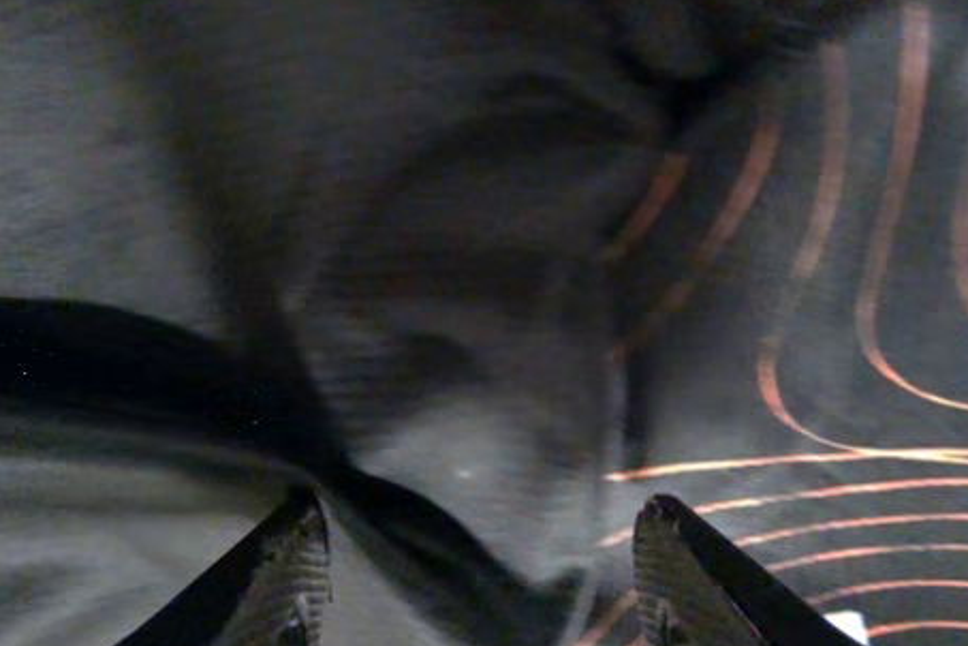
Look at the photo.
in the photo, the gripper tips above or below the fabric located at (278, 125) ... Below
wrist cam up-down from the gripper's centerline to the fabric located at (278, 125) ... Up 0.053 metres
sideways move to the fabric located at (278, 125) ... Left 0.024 metres
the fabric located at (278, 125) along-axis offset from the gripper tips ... 0.015 metres
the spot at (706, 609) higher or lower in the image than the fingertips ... Lower
